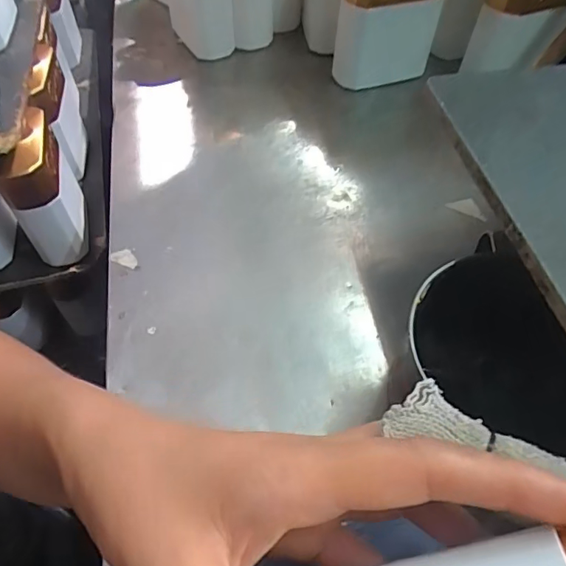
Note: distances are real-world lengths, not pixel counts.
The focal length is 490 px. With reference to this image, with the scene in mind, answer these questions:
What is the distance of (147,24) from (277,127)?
0.24 metres

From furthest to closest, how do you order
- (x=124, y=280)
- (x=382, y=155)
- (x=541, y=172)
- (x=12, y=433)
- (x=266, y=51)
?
(x=266, y=51) → (x=382, y=155) → (x=124, y=280) → (x=541, y=172) → (x=12, y=433)

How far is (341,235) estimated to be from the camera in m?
0.43

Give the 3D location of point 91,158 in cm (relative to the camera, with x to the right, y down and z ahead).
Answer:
(-26.6, -17.3, 67.0)

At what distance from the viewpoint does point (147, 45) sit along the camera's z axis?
59.6 centimetres

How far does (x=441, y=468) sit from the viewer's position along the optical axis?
0.13m

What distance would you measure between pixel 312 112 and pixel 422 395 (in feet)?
1.65

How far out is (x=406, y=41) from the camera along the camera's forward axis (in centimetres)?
52.8

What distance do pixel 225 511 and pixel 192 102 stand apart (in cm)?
46.8

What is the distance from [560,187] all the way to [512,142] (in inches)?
1.96

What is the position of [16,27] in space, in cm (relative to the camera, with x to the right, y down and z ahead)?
(-28.8, -27.6, 52.2)

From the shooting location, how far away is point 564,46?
47.1 cm

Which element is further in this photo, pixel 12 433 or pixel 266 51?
pixel 266 51

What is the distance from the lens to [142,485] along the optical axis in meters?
0.15

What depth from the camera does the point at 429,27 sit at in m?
0.52

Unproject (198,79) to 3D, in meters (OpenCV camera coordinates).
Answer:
(-0.094, -0.228, 0.545)

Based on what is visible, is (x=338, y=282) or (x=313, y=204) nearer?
(x=338, y=282)

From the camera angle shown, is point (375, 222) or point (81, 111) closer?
point (375, 222)

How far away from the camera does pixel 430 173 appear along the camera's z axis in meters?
0.47

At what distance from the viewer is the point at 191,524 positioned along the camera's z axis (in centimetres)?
14.4

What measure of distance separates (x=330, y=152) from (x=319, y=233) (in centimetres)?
11.0

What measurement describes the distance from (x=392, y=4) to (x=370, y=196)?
18.5cm

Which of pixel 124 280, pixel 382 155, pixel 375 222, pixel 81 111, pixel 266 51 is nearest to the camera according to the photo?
pixel 124 280
